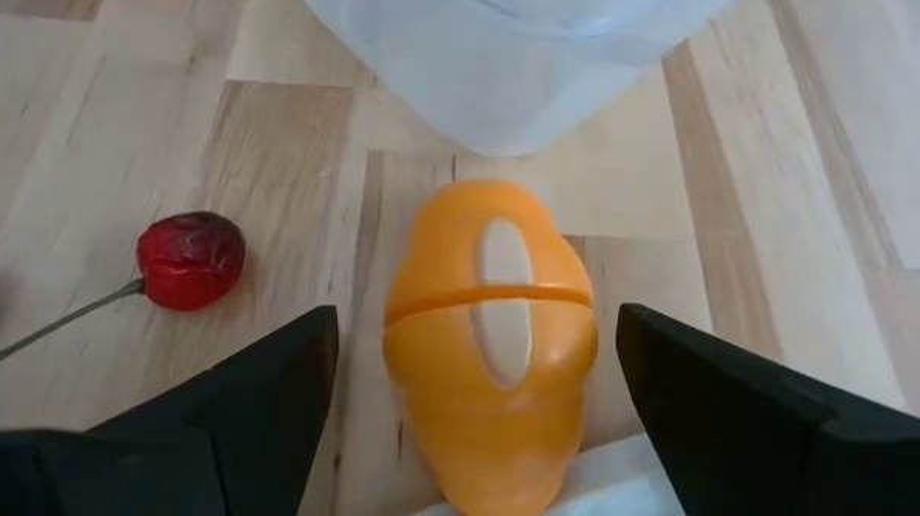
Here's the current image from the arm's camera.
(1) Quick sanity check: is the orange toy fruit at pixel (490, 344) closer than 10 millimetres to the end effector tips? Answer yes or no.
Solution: No.
